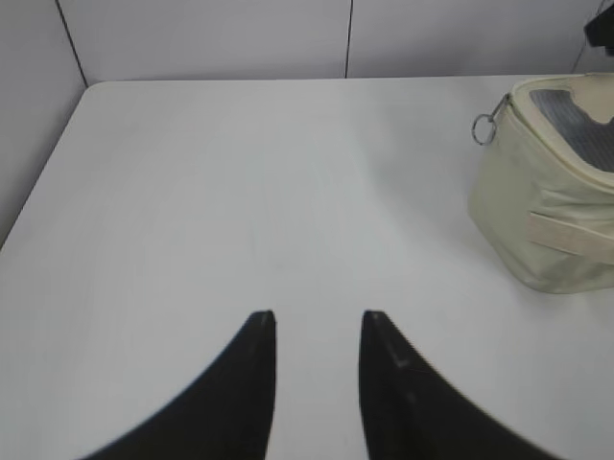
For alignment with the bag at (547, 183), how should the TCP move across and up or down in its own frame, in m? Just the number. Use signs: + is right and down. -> [0.182, 0.033]
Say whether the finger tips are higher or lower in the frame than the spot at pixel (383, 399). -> higher
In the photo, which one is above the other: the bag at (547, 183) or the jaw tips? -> the bag at (547, 183)
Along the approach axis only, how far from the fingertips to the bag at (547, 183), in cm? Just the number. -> 25.8
